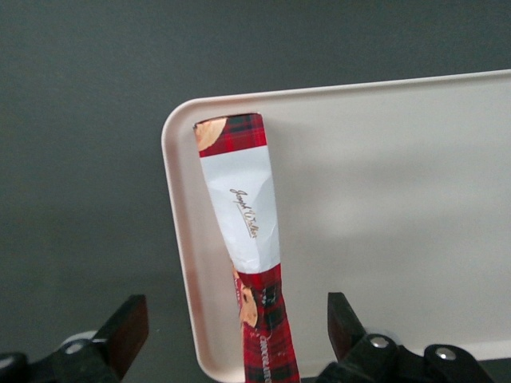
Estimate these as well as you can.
the red cookie box located at [249, 264] vertical misalignment, end effector frame (cm; use signs: + is down)	-0.7
distance camera to the red cookie box located at [249, 264] (cm)	18.7
left/right shift for the red cookie box located at [249, 264] (cm; use signs: + is right)	0.7
